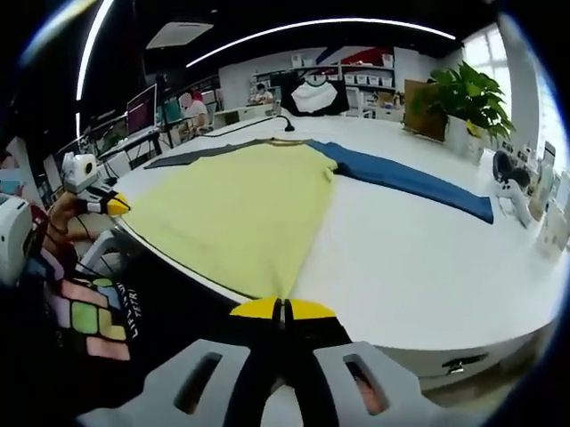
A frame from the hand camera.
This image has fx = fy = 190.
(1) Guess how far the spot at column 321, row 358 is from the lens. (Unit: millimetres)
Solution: That's 46mm.
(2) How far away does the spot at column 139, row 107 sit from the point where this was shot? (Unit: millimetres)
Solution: The camera is 683mm from the spot at column 139, row 107.
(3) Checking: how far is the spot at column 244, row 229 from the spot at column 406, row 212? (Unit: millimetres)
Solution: Somewhere around 199mm.
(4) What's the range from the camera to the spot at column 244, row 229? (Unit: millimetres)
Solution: The depth is 205mm.
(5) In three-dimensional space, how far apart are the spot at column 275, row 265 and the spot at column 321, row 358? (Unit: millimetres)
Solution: Approximately 112mm.
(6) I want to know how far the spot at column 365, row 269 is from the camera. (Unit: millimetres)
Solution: It's 144mm away.
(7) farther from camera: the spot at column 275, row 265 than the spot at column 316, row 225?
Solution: No.
